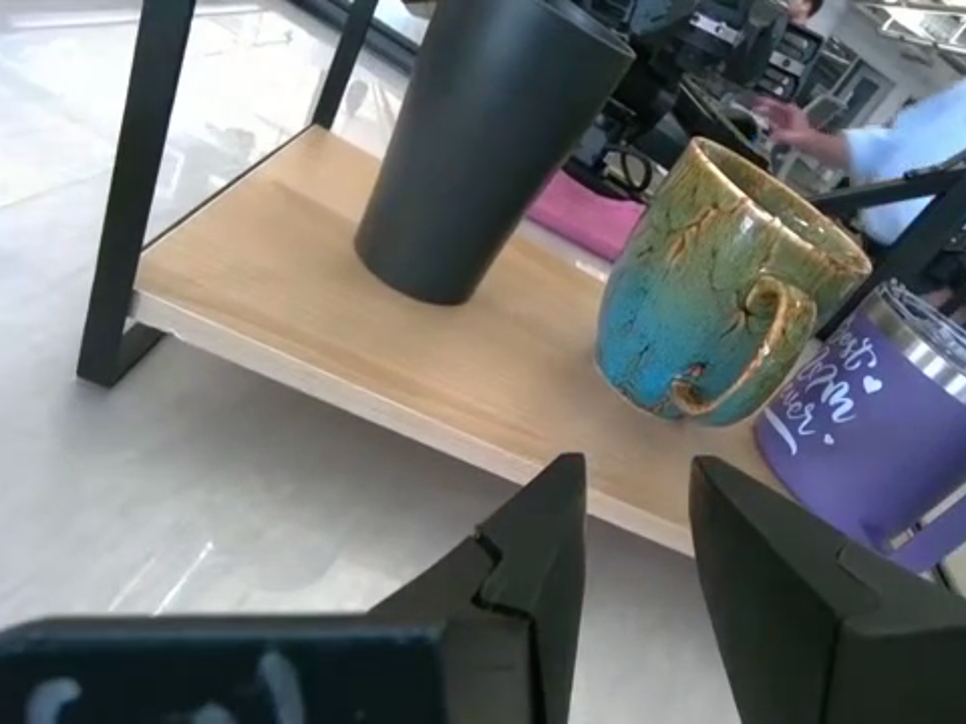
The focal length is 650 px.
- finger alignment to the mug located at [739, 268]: right by 50 millimeters, up by 6 millimeters
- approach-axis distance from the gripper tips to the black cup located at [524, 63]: 145 millimeters
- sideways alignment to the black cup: left by 30 millimeters
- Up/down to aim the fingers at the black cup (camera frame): up
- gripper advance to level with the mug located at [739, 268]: 152 millimeters
